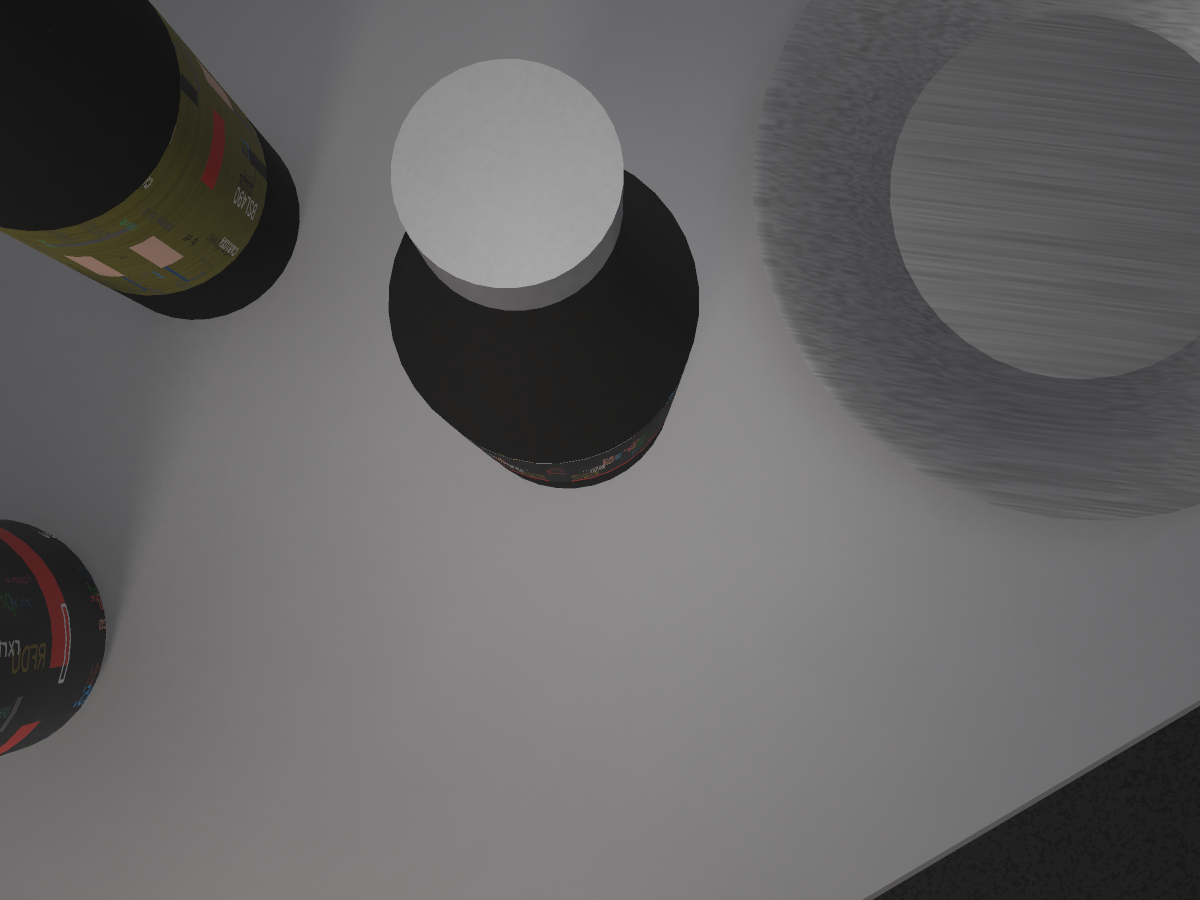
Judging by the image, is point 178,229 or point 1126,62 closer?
point 178,229

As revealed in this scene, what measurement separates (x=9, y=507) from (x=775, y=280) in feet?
0.75

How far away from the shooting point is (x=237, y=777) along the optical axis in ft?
1.34

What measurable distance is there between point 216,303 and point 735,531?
6.27 inches

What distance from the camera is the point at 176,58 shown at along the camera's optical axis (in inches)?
12.03

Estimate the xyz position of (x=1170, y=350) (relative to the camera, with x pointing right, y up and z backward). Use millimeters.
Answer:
(162, 28, -411)

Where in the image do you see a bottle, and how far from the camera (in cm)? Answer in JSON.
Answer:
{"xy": [536, 275], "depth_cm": 18.4}

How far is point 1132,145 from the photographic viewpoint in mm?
415

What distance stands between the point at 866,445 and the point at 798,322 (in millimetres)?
42

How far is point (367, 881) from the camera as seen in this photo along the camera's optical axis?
0.41 metres

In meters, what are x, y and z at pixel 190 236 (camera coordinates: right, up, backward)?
(-0.098, 0.051, -0.345)

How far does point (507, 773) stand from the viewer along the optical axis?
0.41m

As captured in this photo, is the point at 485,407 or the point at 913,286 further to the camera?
the point at 913,286

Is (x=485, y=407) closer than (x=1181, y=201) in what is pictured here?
Yes

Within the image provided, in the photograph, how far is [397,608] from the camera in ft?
1.35

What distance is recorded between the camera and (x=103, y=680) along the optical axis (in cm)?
41.1

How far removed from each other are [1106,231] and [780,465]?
0.12 m

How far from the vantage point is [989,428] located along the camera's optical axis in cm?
40.2
